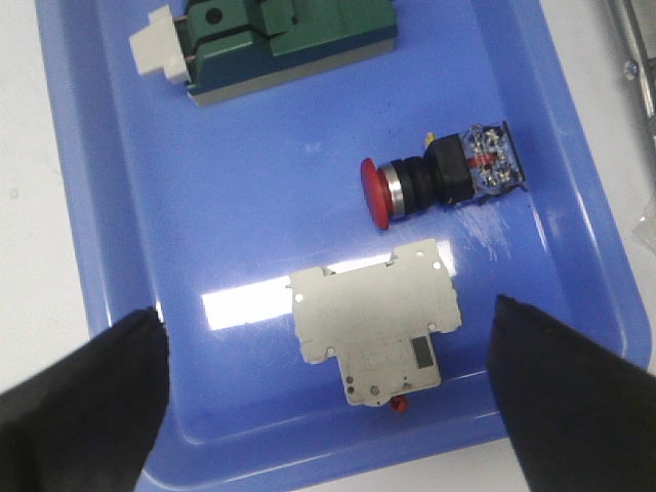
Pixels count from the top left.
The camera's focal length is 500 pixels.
The blue tray seen at (x=101, y=257) has a depth from the camera of 266 mm.
Looking through the camera, point (x=381, y=302) is about 239 mm away.
As the crow flies, the blue tray seen at (x=101, y=257) to point (x=460, y=255) is 193 mm.
From where the picture was taken, point (x=81, y=75) is about 292 mm away.
Point (x=584, y=319) has a depth from the camera of 257 mm.
